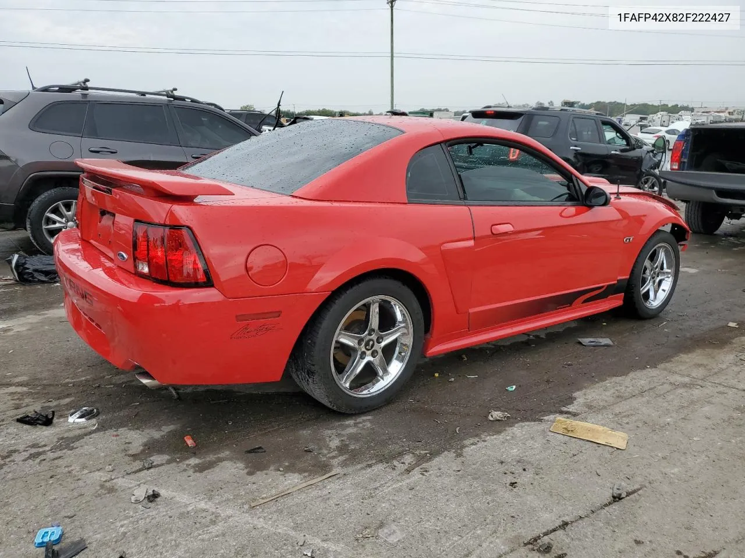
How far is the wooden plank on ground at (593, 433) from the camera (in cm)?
308.0
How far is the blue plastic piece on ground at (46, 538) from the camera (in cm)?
220.1
